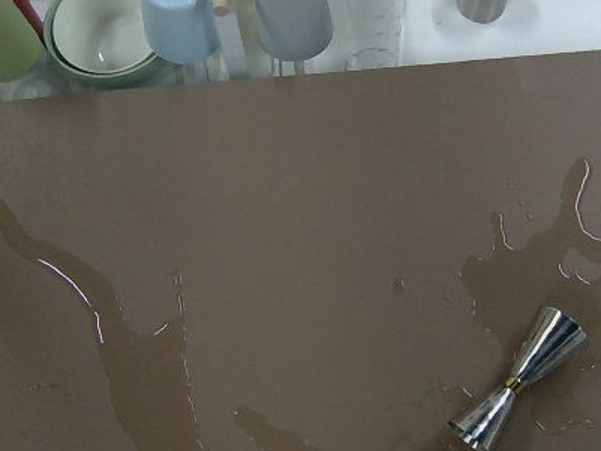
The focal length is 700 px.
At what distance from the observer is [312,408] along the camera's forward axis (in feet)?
1.755

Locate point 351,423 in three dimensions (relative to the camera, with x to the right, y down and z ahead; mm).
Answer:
(39, 152, 528)

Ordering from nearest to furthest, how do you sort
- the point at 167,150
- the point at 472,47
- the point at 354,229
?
the point at 354,229, the point at 167,150, the point at 472,47

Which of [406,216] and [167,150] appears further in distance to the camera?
[167,150]

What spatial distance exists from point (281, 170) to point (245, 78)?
128mm

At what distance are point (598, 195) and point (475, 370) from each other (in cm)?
19.1

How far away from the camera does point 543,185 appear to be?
59.1 centimetres

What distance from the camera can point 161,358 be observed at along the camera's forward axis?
0.560 metres

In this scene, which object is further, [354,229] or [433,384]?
[354,229]

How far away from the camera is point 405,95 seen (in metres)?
0.633

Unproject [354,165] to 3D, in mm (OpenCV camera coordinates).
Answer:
(47, -52, 611)

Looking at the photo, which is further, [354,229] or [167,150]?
[167,150]

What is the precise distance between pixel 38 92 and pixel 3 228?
16.8 centimetres

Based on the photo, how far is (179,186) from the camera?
2.020 feet

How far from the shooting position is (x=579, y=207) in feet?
1.905

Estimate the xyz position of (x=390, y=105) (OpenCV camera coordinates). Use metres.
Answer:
(0.081, -0.108, 0.630)

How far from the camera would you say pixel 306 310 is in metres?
0.566

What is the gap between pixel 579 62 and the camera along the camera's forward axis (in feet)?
2.080

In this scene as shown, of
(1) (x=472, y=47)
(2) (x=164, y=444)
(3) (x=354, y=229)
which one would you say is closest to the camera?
(2) (x=164, y=444)

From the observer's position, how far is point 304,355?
0.551 metres

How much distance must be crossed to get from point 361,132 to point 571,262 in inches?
8.40

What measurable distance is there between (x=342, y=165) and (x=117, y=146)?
0.649ft

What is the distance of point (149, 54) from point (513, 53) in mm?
388
